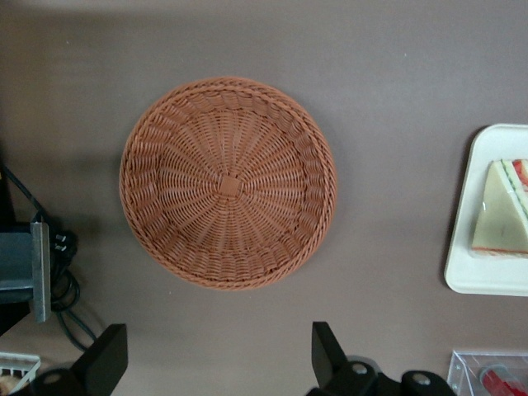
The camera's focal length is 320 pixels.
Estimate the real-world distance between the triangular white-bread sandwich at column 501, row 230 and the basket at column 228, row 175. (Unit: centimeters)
39.0 centimeters
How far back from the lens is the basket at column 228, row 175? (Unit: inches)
18.2 inches
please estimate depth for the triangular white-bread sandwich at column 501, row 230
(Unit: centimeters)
44.2 centimeters
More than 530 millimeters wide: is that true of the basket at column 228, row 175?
No
